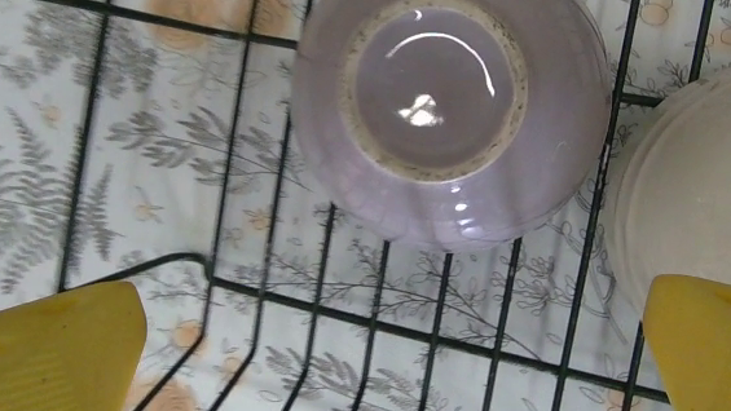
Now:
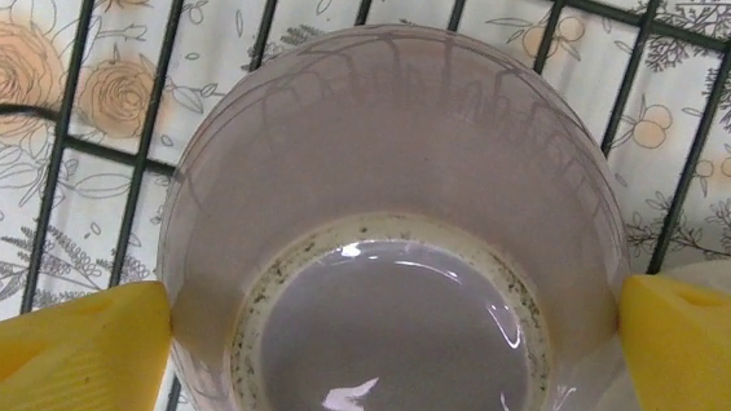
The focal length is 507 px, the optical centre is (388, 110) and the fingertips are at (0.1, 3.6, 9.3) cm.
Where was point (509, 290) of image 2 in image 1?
[493, 28]
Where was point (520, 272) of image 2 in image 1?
[499, 16]
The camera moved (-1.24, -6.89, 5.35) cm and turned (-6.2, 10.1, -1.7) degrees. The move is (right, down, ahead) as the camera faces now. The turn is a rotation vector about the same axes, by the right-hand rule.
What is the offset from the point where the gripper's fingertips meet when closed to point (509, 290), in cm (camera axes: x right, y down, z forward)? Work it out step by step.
In image 1: (493, 28)
Lens distortion: small
Without the rotation = (493, 28) rotated by (6.2, -10.1, 1.7) degrees = (407, -25)
Shift in y = -25 - 290 = -315 px
Pixels from centre = -25 - 110 = -135 px
Depth = (focal length * move down - pixels from centre * move ahead) / shift = (507 * (-6.89) - (-135) * 5.35) / (-315) = (-3493.23 - (-722.25)) / (-315) = -2770.98 / (-315) = 8.8 cm
Right of the camera = (x - centre x) * depth / focal length = (509 - 388) * 8.8 / 507 = 2.1 cm
Down from the camera = (y - centre y) * depth / focal length = (290 - 110) * 8.8 / 507 = 3.1 cm
Offset = (right, down, depth) - fingertips = (2.1, 3.1, 8.8) - (0.1, 3.6, 9.3) = (2.0, -0.5, -0.5) cm
Between the fingers? maybe
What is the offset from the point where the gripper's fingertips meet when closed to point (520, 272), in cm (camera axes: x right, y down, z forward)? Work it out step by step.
In image 1: (499, 16)
Lens distortion: small
Without the rotation = (499, 16) rotated by (6.2, -10.1, 1.7) degrees = (413, -37)
Shift in y = -37 - 272 = -309 px
Pixels from centre = -37 - 110 = -147 px
Depth = (focal length * move down - pixels from centre * move ahead) / shift = (507 * (-6.89) - (-147) * 5.35) / (-309) = (-3493.23 - (-786.45)) / (-309) = -2706.78 / (-309) = 8.8 cm
Right of the camera = (x - centre x) * depth / focal length = (520 - 388) * 8.8 / 507 = 2.3 cm
Down from the camera = (y - centre y) * depth / focal length = (272 - 110) * 8.8 / 507 = 2.8 cm
Offset = (right, down, depth) - fingertips = (2.3, 2.8, 8.8) - (0.1, 3.6, 9.3) = (2.2, -0.8, -0.5) cm
Between the fingers? maybe
